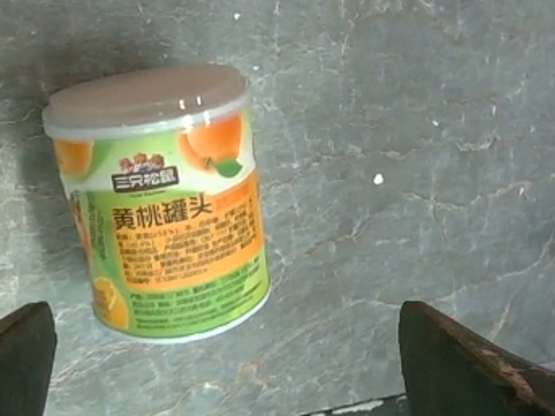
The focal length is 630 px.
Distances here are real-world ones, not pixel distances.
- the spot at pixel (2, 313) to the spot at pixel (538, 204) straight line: 400 mm
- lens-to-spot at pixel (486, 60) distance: 412 mm
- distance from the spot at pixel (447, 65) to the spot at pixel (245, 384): 223 mm
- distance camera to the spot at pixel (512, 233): 485 mm
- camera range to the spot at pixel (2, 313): 251 mm
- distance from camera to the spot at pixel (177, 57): 275 mm
